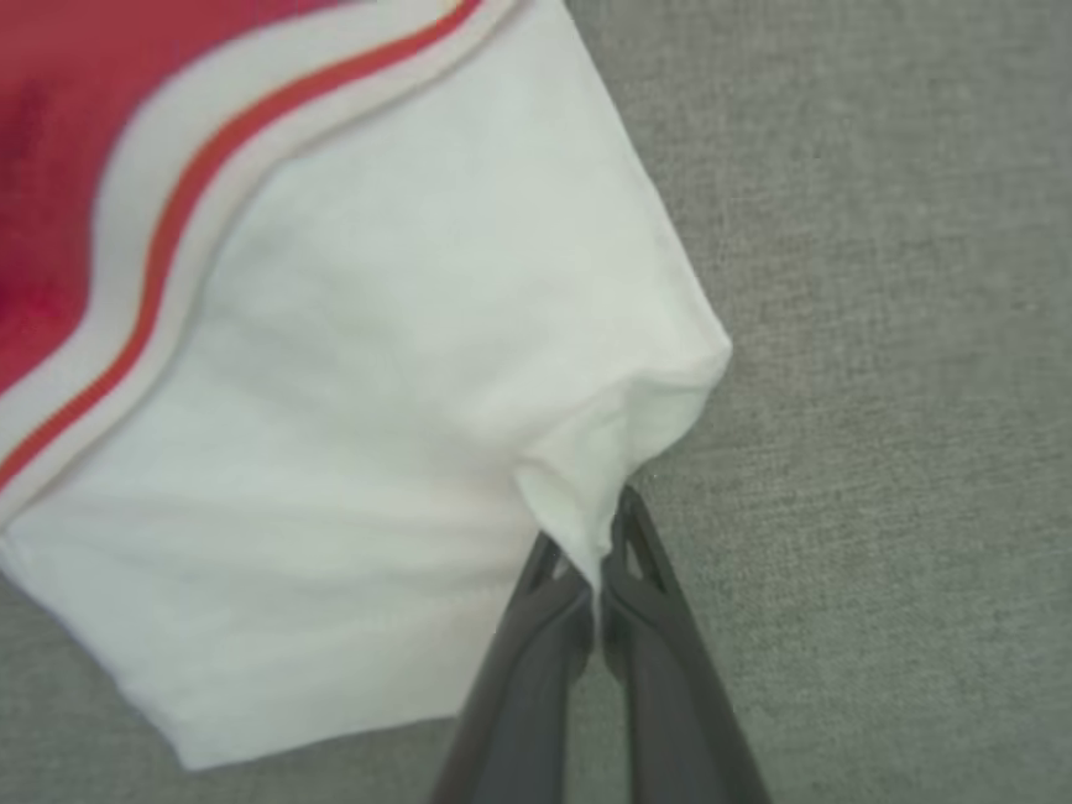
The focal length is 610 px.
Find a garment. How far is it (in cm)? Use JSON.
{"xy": [396, 363], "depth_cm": 10.3}
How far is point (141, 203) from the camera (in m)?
0.098
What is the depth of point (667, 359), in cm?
10.6
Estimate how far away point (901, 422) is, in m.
0.117
